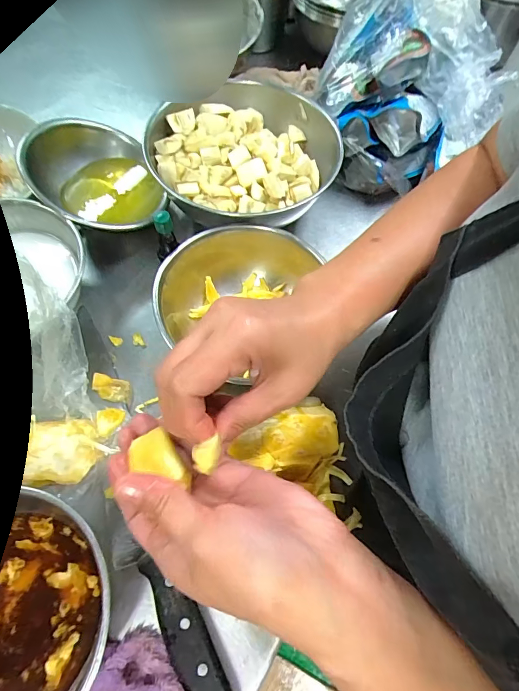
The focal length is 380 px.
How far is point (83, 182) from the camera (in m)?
0.414
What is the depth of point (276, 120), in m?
0.428
